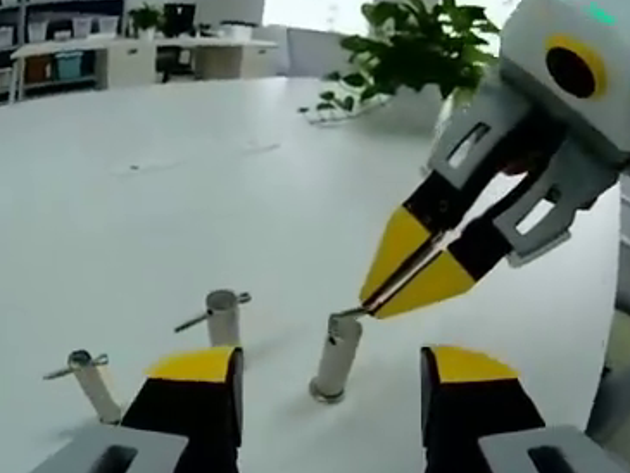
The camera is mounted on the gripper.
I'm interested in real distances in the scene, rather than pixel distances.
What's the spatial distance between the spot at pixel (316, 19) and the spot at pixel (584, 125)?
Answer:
Measured point to point, the spot at pixel (316, 19) and the spot at pixel (584, 125) are 385.6 centimeters apart.
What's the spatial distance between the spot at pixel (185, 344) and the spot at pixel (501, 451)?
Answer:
Measured point to point, the spot at pixel (185, 344) and the spot at pixel (501, 451) are 23.4 centimeters apart.
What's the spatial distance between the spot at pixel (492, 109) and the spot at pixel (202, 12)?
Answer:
Measured point to point, the spot at pixel (492, 109) and the spot at pixel (202, 12) are 579.1 centimeters apart.
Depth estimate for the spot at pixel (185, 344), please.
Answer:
The spot at pixel (185, 344) is at a depth of 24.7 centimeters.
